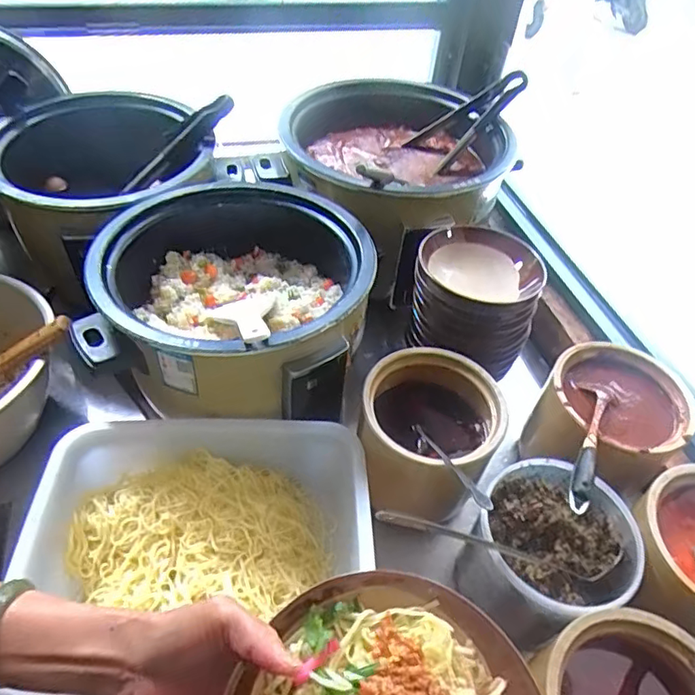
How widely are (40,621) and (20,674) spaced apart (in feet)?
0.099

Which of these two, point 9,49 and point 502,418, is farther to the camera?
point 9,49

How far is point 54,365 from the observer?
0.813m

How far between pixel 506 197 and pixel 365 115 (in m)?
0.306

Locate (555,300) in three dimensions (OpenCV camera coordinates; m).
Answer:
(0.356, -0.080, 0.930)

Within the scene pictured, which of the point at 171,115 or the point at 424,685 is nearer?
the point at 424,685

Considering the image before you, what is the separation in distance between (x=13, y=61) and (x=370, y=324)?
65.6cm

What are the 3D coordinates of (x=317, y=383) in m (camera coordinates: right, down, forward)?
(-0.033, 0.040, 0.613)

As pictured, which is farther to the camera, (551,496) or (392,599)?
(551,496)

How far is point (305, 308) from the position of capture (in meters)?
0.732

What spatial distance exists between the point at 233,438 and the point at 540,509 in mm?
347

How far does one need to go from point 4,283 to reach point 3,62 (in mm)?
310

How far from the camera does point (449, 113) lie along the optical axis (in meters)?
0.991

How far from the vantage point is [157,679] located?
12.65 inches

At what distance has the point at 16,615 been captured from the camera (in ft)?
1.121

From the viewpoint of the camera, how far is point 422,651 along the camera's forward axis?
31.8 centimetres

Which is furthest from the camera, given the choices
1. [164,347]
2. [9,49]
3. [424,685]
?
[9,49]

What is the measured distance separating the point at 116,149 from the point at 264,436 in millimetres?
613

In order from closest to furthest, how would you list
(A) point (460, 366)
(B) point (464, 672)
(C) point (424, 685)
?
(C) point (424, 685) < (B) point (464, 672) < (A) point (460, 366)

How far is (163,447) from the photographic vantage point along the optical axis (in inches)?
25.37

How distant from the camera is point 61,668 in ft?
1.086

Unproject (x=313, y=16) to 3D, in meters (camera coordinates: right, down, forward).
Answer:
(-0.060, -0.591, 0.971)

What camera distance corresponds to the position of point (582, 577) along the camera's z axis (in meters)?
0.526
